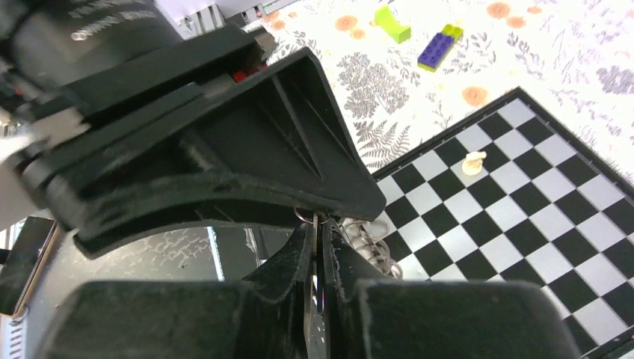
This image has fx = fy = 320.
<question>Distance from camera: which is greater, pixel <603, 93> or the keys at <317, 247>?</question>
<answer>pixel <603, 93></answer>
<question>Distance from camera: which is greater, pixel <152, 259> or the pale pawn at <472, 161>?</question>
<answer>pixel <152, 259></answer>
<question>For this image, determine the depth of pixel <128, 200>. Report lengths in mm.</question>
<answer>~89 mm</answer>
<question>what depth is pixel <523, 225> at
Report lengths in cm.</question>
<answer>~39.4 cm</answer>
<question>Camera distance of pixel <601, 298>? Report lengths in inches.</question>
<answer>~13.8 in</answer>
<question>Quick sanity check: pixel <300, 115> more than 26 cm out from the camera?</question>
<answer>no</answer>
